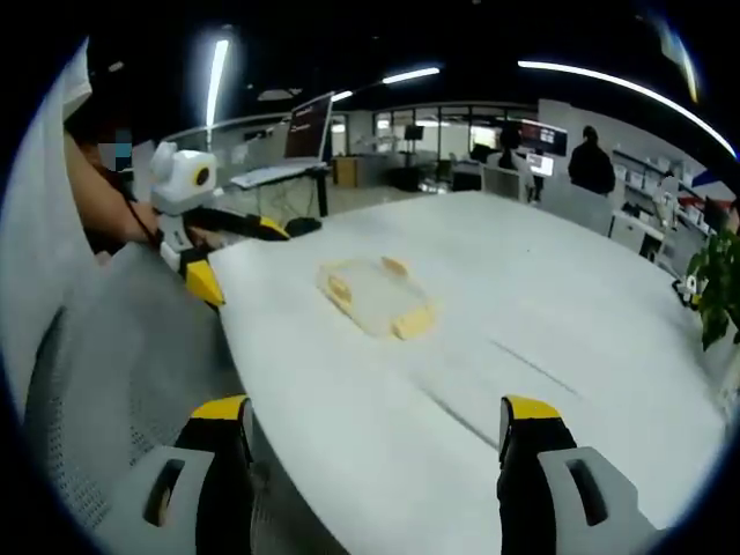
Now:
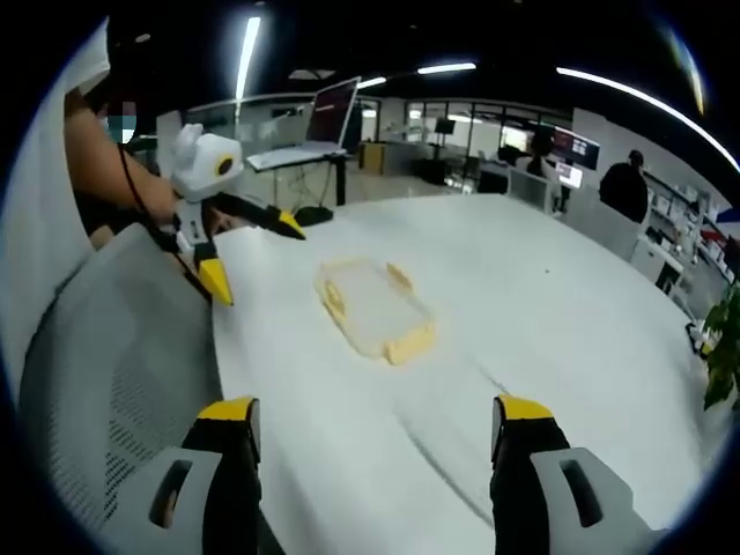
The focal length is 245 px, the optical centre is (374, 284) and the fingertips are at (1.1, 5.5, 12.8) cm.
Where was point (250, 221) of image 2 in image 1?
[237, 234]
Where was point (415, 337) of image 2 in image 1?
[417, 316]
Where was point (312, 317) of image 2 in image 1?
[320, 309]
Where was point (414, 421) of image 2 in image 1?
[430, 384]
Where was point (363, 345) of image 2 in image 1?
[371, 327]
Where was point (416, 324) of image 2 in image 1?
[417, 306]
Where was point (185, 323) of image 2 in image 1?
[193, 327]
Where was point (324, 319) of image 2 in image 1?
[329, 310]
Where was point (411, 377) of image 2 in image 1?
[421, 349]
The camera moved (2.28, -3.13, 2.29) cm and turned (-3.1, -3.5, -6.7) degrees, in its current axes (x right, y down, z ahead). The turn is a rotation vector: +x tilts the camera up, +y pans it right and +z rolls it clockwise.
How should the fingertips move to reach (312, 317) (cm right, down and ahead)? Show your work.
Same point in image 1: (320, 309)
Lens distortion: small
Without the rotation = (320, 309) rotated by (3.1, 3.5, 6.7) degrees = (334, 290)
Shift in y = 290 − 317 = -27 px
Pixels from centre = 290 − 284 = 6 px
Depth = (focal length × move down − pixels from centre × move ahead) ÷ shift = (245 × (-3.13) − 6 × 2.29) ÷ (-27) = (-766.85 − 13.74) ÷ (-27) = -780.59 ÷ (-27) = 28.9 cm
Right of the camera ≈ -7.5 cm
Down from the camera ≈ 4.0 cm
From the fingertips = (right, down, depth) − fingertips = (-7.5, 4.0, 28.9) − (1.1, 5.5, 12.8) = (-8.6, -1.5, 16.1) cm
Would the fingertips close on that exact spot? no
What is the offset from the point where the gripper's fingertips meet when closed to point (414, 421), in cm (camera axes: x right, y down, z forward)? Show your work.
Same point in image 1: (430, 384)
Lens distortion: too large to triangulate
Depth by eye ≈ 19.2 cm
Right of the camera ≈ 3.6 cm
Down from the camera ≈ 12.2 cm
From the fingertips = (right, down, depth) − fingertips = (3.6, 12.2, 19.2) − (1.1, 5.5, 12.8) = (2.5, 6.7, 6.4) cm
Would the fingertips close on that exact spot? no
